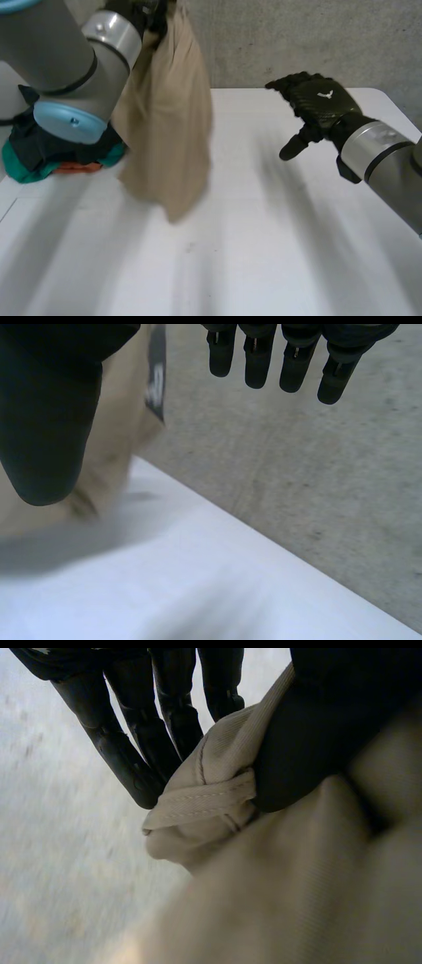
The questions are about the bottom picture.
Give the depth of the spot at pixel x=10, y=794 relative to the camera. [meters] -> approximately 0.474 meters
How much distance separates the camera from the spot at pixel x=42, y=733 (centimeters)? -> approximately 50.4 centimeters
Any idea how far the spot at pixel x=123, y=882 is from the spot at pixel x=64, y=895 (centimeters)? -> approximately 10.4 centimeters
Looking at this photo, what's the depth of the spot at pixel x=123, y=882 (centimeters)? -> approximately 45.6 centimeters
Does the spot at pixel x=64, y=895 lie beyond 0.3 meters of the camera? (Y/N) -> Y
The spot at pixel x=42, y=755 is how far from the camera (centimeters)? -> approximately 49.6 centimeters
